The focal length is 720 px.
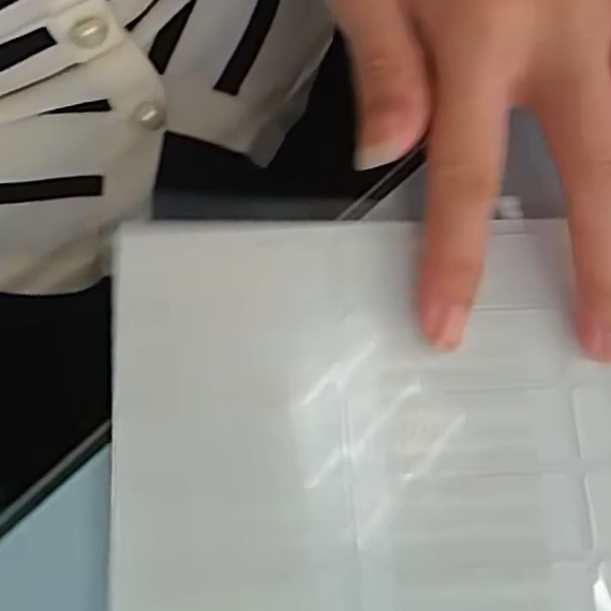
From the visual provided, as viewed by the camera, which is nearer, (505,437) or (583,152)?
(583,152)

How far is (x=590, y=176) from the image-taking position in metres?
0.181

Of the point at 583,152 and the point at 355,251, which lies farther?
the point at 355,251

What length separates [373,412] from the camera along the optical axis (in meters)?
0.203

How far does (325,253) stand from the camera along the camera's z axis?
20.8 cm

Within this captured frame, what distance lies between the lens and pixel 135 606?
191 millimetres

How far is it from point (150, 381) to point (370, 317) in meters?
0.064

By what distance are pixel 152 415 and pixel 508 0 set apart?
14.4cm

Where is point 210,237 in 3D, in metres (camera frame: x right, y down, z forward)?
(-0.028, -0.021, 0.209)

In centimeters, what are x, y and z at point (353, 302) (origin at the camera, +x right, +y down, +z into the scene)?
(1.3, -0.2, 20.6)

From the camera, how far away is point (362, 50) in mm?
197

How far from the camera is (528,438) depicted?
204 mm

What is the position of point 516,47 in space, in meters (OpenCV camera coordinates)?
(0.053, -0.066, 0.177)

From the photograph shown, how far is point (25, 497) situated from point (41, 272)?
143mm

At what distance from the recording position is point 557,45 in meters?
0.179

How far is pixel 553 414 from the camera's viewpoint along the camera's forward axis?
0.673 ft

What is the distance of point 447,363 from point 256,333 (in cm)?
5.4

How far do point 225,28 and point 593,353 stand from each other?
0.193 meters

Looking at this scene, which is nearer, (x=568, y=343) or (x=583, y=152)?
(x=583, y=152)

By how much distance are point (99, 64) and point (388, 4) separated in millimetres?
128

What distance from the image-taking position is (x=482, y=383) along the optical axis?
205 mm
